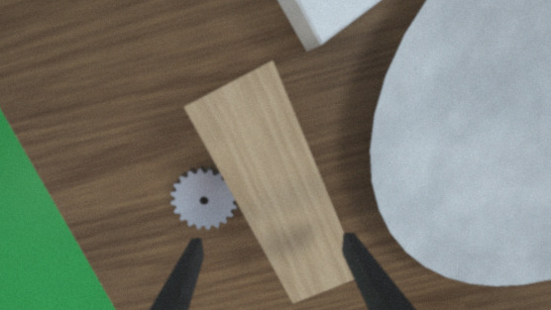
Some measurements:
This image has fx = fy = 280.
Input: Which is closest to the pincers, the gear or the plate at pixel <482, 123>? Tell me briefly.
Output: The nearer one: the gear.
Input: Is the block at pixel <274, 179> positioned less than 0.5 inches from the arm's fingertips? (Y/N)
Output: N
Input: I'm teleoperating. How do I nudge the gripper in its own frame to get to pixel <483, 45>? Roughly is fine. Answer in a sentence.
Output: Move the gripper 4 inches right, 3 inches up and 3 inches forward.
